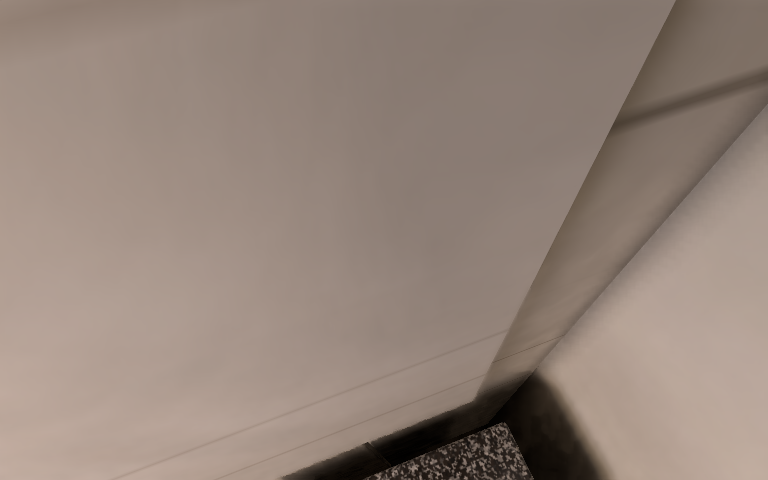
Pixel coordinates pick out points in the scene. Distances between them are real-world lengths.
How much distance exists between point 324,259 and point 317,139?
0.073m

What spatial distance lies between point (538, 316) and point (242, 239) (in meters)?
0.457

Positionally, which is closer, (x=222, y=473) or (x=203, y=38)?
(x=203, y=38)

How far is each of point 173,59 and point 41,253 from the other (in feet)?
0.287

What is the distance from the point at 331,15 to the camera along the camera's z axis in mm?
101

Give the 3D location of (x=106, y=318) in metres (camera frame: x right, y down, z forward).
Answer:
(-0.122, 0.035, 0.169)

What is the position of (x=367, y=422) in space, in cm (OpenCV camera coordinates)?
(-2.3, 25.7, 54.2)

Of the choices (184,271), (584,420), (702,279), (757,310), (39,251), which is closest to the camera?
(39,251)

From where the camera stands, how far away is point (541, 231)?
9.65 inches

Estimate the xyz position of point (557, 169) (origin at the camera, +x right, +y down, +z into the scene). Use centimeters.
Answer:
(8.8, -3.6, 19.5)

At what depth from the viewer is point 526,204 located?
21.2cm

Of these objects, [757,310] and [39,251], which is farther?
[757,310]

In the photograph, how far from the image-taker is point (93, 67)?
0.093 meters

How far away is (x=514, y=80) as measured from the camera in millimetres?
140

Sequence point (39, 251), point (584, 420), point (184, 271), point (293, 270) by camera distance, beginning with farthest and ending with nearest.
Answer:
point (584, 420) > point (293, 270) > point (184, 271) > point (39, 251)

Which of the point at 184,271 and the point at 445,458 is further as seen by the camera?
the point at 445,458

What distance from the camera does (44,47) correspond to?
87 mm

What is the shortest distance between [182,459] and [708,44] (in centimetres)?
52.3

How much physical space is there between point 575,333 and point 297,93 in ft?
2.130

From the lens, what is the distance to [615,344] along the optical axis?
1.761 ft

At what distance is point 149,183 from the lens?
123 millimetres

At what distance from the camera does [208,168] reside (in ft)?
0.414
